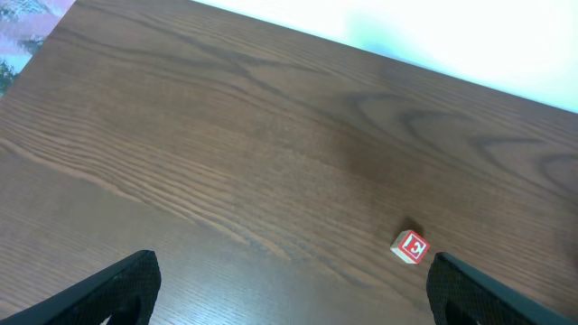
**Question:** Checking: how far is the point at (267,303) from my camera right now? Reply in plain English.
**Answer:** From where the picture was taken, the point at (267,303) is about 36.6cm away.

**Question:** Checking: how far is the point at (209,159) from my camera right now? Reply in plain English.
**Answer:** From where the picture was taken, the point at (209,159) is about 42.6cm away.

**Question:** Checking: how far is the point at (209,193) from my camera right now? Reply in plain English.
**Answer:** From where the picture was taken, the point at (209,193) is about 41.0cm away.

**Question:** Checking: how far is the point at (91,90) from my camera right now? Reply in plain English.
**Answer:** From where the picture was taken, the point at (91,90) is about 46.0cm away.

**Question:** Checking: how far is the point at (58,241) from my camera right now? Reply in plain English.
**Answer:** From where the picture was taken, the point at (58,241) is about 38.9cm away.

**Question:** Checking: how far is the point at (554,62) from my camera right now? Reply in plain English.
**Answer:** From where the picture was taken, the point at (554,62) is about 41.6cm away.

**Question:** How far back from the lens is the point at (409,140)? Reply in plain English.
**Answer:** The distance from the camera to the point at (409,140) comes out to 43.7cm.

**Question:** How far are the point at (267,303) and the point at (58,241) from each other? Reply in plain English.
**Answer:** Between the point at (267,303) and the point at (58,241), the distance is 29.2cm.

